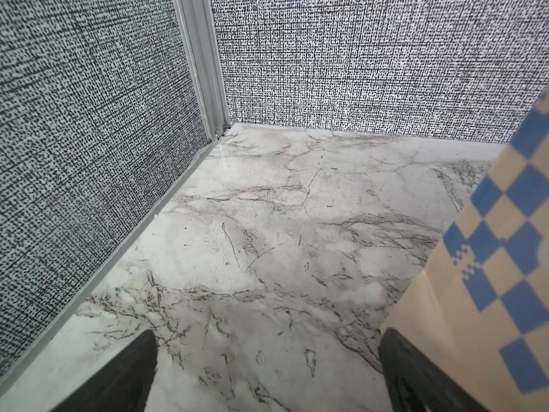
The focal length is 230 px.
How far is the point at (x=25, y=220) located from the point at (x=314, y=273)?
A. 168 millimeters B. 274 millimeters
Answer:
B
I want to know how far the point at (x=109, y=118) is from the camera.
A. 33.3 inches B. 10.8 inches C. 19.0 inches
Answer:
B
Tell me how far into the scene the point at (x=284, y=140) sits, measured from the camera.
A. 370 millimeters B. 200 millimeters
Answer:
A
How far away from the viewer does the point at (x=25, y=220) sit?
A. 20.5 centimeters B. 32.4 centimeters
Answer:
A
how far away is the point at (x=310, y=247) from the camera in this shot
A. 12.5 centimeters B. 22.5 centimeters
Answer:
B
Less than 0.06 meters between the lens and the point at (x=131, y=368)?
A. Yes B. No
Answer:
B
